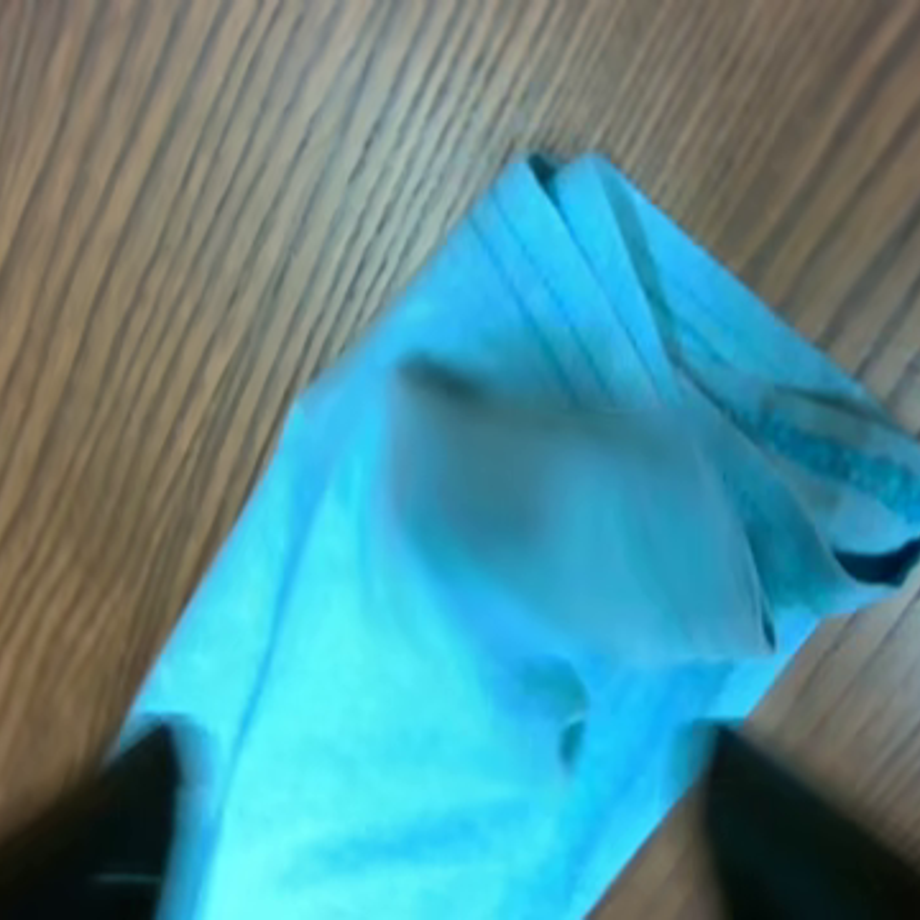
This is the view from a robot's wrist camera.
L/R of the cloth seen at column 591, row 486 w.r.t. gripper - right
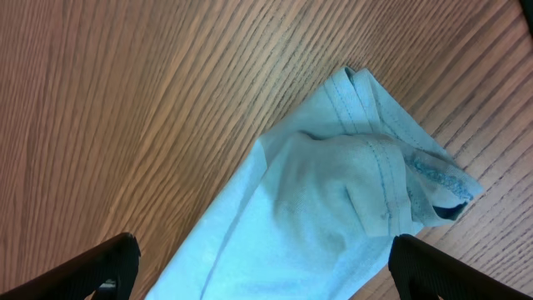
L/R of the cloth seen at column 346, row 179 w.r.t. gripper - right
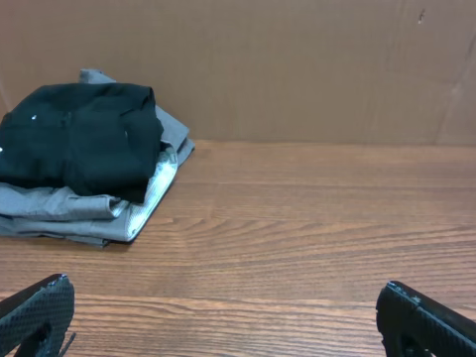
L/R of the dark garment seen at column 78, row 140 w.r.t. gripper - left
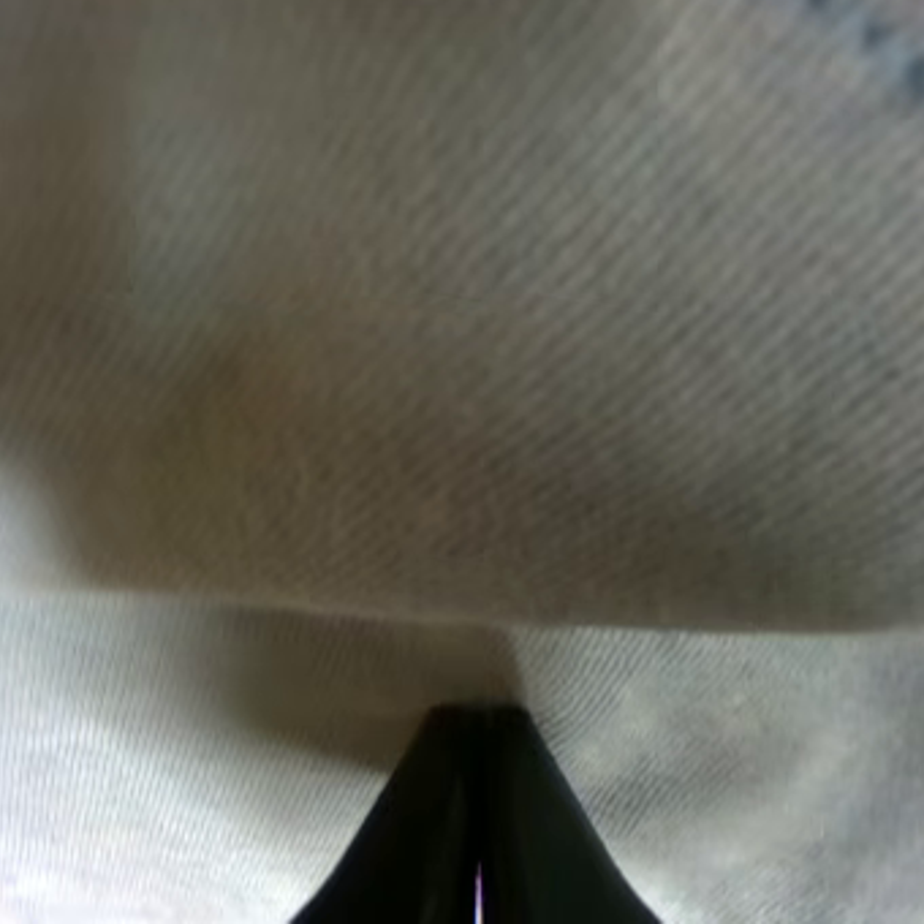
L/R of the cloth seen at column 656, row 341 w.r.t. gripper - right
